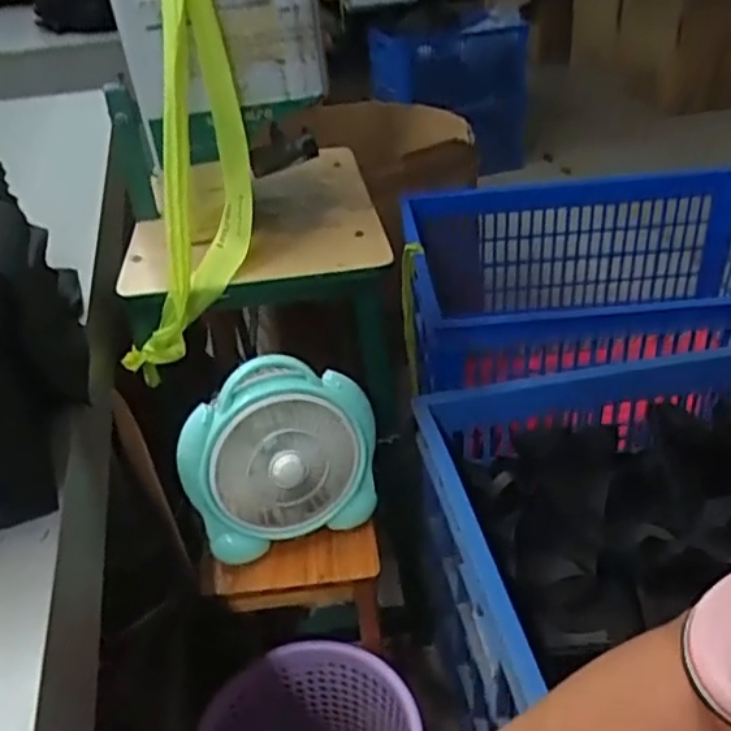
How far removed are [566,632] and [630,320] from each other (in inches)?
22.94

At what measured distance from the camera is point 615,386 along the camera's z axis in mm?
1133

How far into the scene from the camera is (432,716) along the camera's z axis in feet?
3.867

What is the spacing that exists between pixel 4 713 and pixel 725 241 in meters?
1.781

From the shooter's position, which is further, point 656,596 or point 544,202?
point 544,202

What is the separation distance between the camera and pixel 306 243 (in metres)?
0.981

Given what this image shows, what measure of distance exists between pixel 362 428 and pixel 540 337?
497mm

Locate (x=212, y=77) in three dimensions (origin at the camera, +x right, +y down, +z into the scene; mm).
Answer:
(-176, -331, 854)

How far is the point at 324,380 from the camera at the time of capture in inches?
34.82

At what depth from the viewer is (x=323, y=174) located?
110.7 cm

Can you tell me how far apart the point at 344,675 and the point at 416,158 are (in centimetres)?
112.7

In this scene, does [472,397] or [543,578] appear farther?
[472,397]

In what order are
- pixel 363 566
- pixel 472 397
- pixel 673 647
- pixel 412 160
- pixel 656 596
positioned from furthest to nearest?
pixel 412 160 → pixel 472 397 → pixel 363 566 → pixel 656 596 → pixel 673 647

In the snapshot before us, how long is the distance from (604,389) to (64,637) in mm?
832

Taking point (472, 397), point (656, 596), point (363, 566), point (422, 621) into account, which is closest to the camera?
point (656, 596)

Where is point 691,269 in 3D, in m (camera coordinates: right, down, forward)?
(0.804, -0.236, 1.834)

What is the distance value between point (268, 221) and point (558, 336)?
0.562 meters

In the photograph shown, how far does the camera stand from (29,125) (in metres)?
1.462

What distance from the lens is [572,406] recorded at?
1.153 meters

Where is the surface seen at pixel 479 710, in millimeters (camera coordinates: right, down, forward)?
(155, 471, 1014)

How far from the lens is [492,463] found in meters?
1.085

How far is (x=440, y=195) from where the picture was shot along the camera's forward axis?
1.675m

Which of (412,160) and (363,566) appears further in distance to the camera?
(412,160)
